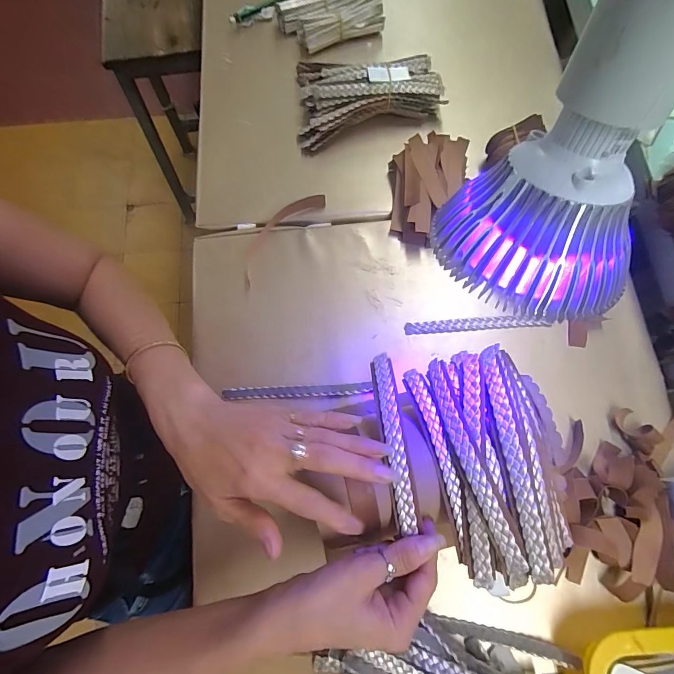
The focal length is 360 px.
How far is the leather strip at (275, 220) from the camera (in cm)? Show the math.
Endpoints: (324, 195), (244, 282)
Actual span ≈ 14.7 cm
Span in pixels = √((324 − 244)² + (282 − 195)²) = 118 px
Depth = focal length × actual span ÷ span in pixels = 360 × 14.7 ÷ 118 = 44.8 cm
